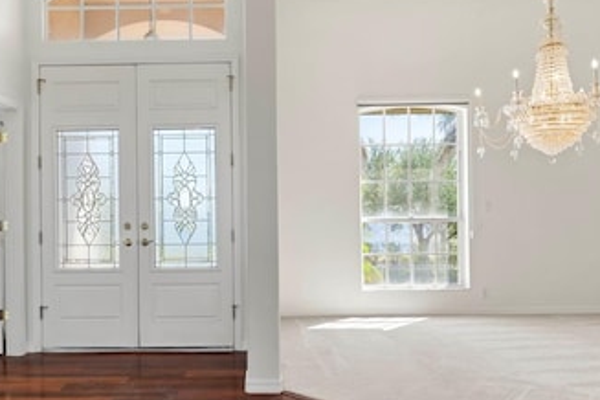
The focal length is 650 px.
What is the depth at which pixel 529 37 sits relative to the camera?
24.8ft

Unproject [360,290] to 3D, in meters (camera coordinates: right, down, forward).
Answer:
(0.66, 1.01, 7.36)

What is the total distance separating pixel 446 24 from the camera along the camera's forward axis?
7532mm

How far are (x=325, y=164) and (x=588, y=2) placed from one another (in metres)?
3.44

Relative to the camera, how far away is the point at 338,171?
24.2 ft

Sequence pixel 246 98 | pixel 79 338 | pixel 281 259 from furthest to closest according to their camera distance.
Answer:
pixel 281 259 > pixel 79 338 > pixel 246 98

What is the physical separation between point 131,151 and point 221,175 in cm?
80

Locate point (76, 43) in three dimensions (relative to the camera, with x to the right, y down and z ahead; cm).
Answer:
(-195, -137, 553)

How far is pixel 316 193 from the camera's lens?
735cm

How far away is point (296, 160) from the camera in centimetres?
735

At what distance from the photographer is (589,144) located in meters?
7.65

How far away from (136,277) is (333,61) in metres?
3.44

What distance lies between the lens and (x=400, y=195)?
7.62 meters

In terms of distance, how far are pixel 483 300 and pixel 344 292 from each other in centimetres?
154

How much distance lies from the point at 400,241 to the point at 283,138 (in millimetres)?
1780

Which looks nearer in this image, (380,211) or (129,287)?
(129,287)

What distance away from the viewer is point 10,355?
17.5 feet

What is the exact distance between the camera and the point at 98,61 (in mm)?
5510

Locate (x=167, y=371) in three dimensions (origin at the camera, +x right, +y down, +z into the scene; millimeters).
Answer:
(-997, 1289, 4820)

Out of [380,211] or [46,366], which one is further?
[380,211]

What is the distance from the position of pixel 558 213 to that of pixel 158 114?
4645mm

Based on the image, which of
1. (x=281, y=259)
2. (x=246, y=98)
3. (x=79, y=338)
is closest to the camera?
(x=246, y=98)

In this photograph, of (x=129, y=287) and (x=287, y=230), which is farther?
(x=287, y=230)
